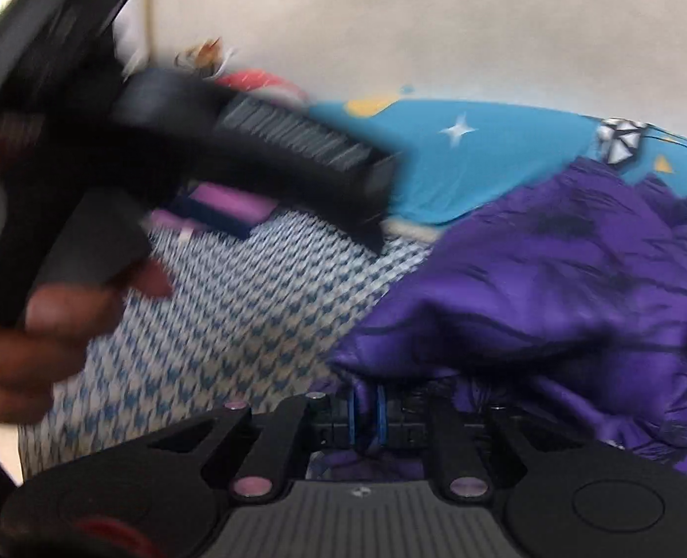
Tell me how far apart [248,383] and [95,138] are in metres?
0.205

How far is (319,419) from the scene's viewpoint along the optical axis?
0.094 m

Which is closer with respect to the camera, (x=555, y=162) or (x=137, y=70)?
(x=137, y=70)

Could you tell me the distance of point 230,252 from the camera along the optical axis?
45.2cm

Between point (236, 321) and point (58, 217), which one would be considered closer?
point (58, 217)

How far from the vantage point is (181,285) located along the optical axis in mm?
392

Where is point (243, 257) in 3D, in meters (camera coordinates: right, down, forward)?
(-0.120, -0.027, 0.434)

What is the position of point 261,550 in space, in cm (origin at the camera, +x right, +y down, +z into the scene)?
(-1.2, 3.9, 4.1)

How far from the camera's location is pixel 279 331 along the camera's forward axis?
0.307 metres

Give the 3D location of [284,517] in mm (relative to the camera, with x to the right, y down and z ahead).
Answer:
(-10, 37, 49)

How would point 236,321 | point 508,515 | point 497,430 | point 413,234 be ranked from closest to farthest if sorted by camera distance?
point 508,515, point 497,430, point 236,321, point 413,234

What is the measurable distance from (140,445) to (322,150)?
8.6 cm

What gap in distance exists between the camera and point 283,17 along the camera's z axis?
2.202ft

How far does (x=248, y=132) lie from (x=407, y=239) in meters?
0.356

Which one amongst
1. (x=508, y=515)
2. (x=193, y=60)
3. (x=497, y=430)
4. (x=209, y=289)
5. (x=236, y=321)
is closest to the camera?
(x=508, y=515)

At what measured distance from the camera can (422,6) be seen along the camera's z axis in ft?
1.493

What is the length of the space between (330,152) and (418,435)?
80 millimetres

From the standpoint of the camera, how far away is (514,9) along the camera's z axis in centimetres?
36.2

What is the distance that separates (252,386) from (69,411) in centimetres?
16.3

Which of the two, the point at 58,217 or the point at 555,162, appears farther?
the point at 555,162

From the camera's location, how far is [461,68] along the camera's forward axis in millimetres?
462

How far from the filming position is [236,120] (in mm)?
89

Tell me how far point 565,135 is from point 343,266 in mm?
286
